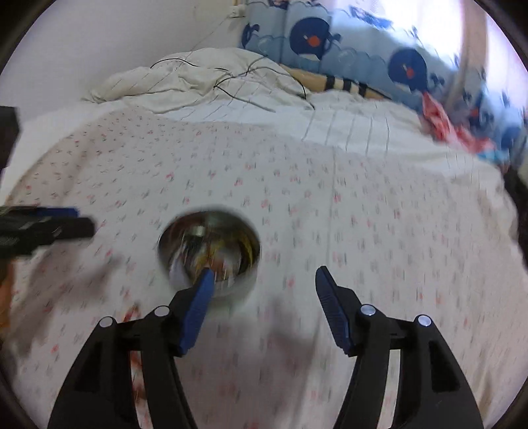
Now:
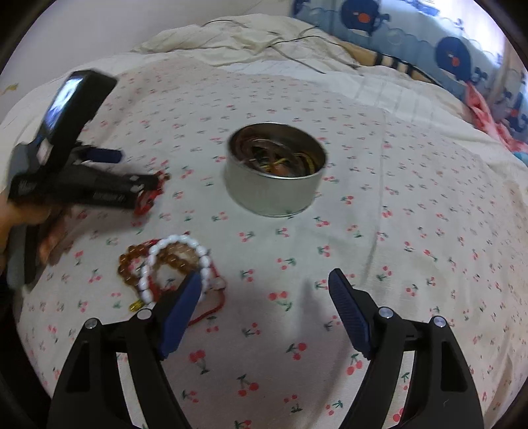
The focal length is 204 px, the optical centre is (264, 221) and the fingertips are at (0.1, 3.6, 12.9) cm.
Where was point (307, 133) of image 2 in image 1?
[240, 218]
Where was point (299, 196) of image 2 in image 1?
[238, 294]
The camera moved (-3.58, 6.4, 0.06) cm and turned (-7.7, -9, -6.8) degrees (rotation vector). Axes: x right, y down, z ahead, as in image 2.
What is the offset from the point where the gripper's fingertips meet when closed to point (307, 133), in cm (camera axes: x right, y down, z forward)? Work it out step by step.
In image 1: (240, 218)
Lens distortion: too large to triangulate
Estimated depth ≈ 20.6 cm
Right of the camera ≈ 4.6 cm
Down from the camera ≈ -9.6 cm
Offset = (right, down, depth) − fingertips = (4.6, -9.6, 20.6) − (0.1, 3.6, 12.9) = (4.5, -13.2, 7.7) cm
Is that point where the fingertips would close? no
